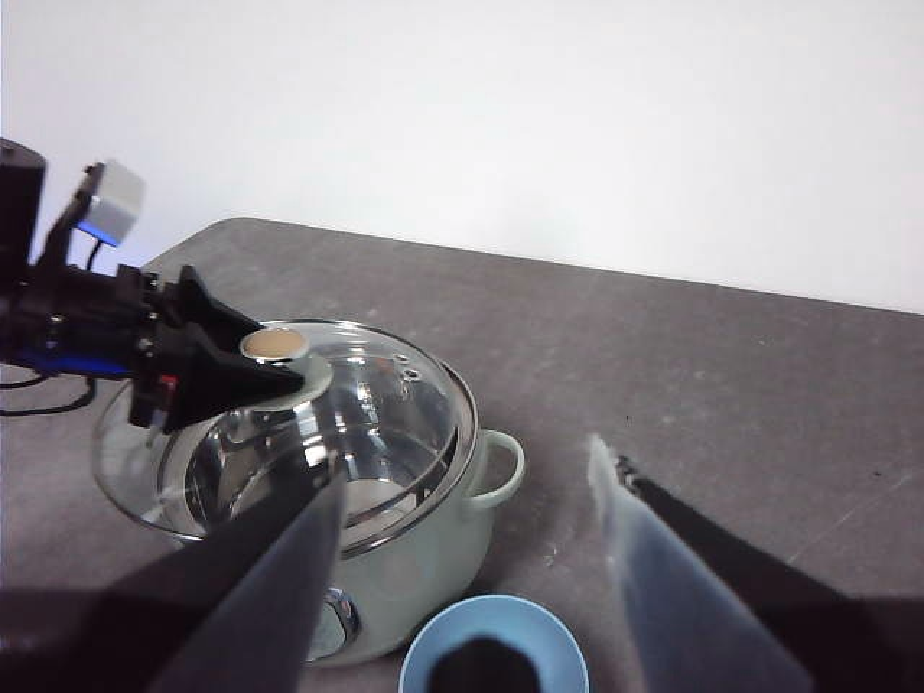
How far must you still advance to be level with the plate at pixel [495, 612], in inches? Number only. 9.5
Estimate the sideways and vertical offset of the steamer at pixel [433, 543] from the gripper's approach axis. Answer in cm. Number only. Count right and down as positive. (-2.6, 20.8)
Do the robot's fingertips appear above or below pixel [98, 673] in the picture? above
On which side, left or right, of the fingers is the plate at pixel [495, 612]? right
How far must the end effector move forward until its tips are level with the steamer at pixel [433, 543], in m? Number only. 0.241
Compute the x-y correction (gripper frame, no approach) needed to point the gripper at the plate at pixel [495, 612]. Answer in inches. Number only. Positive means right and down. (0.6, 10.5)
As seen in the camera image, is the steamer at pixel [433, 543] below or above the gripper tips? below
